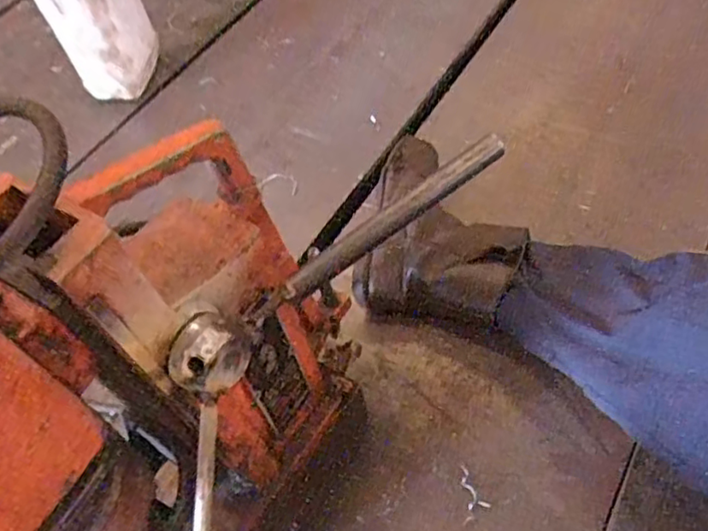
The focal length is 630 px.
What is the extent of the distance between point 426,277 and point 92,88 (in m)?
0.756

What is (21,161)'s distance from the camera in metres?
1.176

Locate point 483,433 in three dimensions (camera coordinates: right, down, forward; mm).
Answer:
(159, 204, 733)

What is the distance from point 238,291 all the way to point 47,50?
92.6 centimetres

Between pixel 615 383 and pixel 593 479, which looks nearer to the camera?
pixel 615 383

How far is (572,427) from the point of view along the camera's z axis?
2.321ft

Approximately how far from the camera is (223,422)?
54.5cm

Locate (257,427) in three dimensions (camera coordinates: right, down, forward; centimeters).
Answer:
(-9.0, 15.8, 59.9)

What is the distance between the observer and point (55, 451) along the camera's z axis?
0.374m

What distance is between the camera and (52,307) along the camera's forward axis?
375 millimetres

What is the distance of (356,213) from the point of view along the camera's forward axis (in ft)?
3.129

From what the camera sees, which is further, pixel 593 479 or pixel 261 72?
pixel 261 72

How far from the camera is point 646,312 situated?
1.966 ft

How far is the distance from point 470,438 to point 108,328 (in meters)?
0.473

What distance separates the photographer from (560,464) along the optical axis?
0.691m

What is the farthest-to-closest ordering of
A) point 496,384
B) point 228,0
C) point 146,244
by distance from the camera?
1. point 228,0
2. point 496,384
3. point 146,244

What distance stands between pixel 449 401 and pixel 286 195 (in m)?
0.452

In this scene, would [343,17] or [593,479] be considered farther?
[343,17]

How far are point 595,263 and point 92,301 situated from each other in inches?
19.76

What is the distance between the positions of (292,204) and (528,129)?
398mm

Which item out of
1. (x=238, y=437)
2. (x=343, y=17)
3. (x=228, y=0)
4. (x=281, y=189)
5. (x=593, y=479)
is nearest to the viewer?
(x=238, y=437)

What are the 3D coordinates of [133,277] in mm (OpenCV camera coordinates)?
(-135, 9, 403)

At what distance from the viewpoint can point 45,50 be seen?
1206 millimetres
